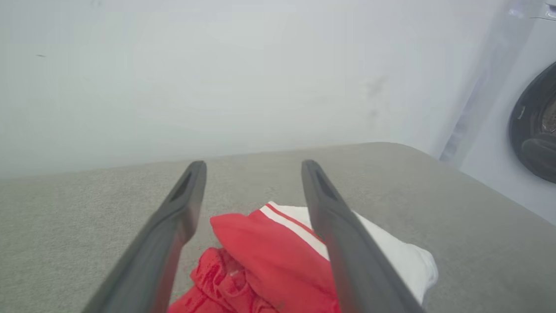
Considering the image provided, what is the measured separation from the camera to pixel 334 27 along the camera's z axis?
607 mm

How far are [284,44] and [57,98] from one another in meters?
0.491

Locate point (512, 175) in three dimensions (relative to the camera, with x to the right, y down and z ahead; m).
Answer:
(0.976, 0.080, 1.018)

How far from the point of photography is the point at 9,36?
1.150ft

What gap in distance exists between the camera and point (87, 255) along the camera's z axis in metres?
0.226

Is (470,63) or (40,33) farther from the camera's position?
(470,63)

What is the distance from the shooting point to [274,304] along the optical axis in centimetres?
17.6

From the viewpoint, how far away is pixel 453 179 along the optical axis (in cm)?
51.4

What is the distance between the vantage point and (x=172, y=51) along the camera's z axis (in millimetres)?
472

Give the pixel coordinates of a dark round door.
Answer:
(547, 124)

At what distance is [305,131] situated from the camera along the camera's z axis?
71.5cm

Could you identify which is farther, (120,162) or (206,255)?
(120,162)

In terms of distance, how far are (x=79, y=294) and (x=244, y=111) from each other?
0.480m

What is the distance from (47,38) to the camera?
376 mm

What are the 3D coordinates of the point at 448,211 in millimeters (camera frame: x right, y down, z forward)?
(273, 88, 398)

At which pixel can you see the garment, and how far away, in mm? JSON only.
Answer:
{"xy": [264, 278], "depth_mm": 186}

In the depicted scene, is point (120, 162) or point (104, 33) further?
point (120, 162)

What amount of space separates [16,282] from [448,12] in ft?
3.626

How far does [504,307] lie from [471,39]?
933mm
